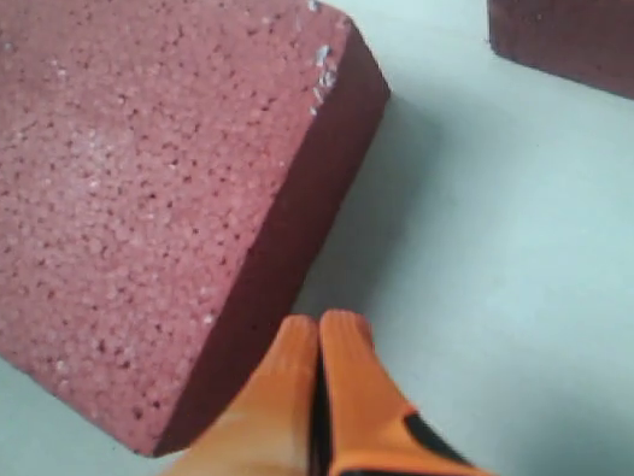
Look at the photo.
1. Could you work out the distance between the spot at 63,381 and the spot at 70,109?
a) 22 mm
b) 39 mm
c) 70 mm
c
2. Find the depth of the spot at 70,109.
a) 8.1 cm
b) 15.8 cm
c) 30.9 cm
b
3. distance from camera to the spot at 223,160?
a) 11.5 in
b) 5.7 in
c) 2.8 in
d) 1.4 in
b
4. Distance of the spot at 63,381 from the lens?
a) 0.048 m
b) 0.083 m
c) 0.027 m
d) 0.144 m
d
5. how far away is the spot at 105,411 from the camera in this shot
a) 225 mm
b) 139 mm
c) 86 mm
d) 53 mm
b
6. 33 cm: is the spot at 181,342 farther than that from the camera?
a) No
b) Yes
a
